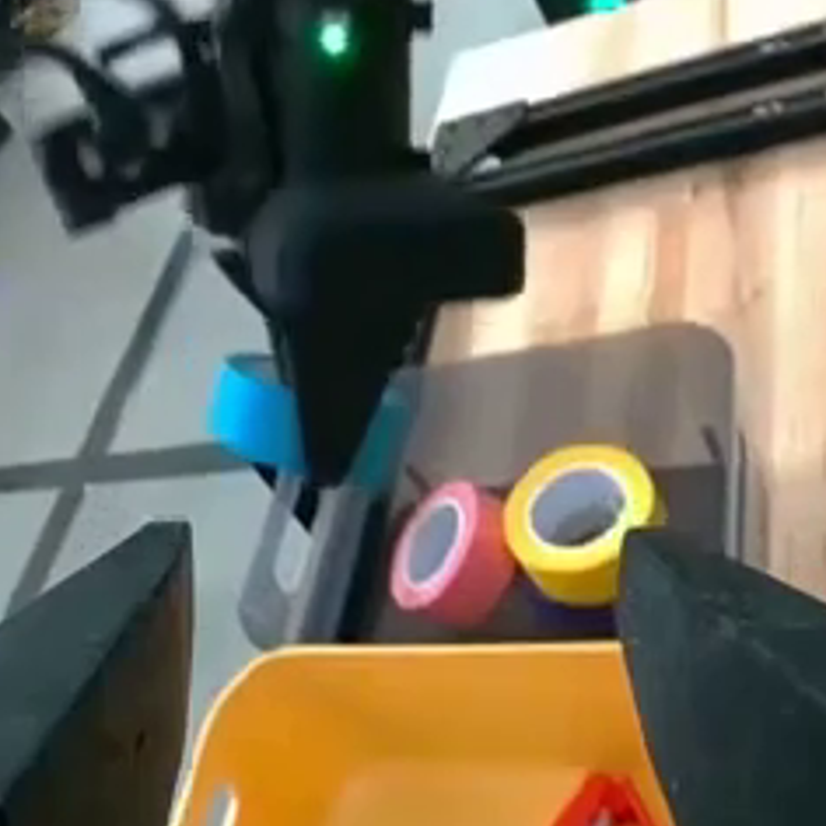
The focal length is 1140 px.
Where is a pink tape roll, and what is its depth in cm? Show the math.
Location: (449, 565)
Opposite edges: (428, 613), (487, 494)
Span in the image = sqrt((487 - 428)**2 + (613 - 494)**2) = 133 px
Real span ~ 5.5 cm
Depth = focal length * real span / span in the image = 1140 * 5.5 / 133 = 47.1 cm
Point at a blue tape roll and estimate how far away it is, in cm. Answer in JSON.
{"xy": [253, 407], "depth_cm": 36.8}
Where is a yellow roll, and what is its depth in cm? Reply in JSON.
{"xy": [579, 498], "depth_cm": 45.6}
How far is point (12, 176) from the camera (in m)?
3.525
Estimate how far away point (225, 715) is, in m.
0.441
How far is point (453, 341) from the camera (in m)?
0.630
